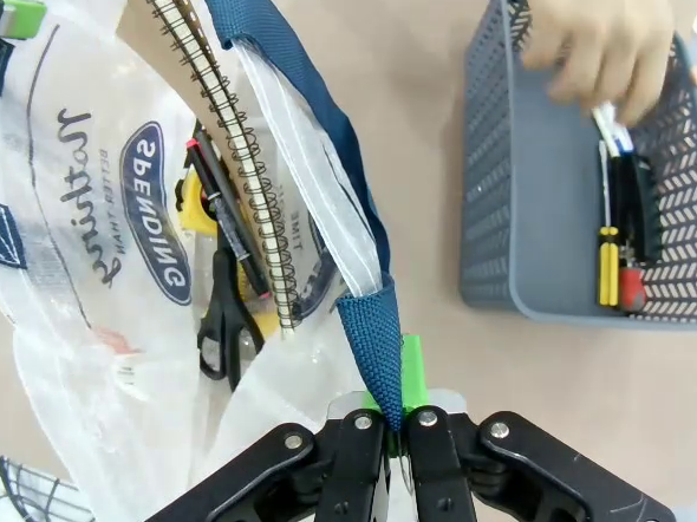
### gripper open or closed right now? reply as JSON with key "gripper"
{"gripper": "closed"}

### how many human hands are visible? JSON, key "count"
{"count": 1}

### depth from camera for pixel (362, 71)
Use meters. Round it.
0.39

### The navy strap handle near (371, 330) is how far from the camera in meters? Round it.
0.11

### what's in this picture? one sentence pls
A black gripper holds the blue strap of a translucent white bag with a spiral notebook, scissors and pens in it, while a hand reaches into a grey basket of tools on the right.

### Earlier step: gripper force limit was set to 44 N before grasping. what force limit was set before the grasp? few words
44 N

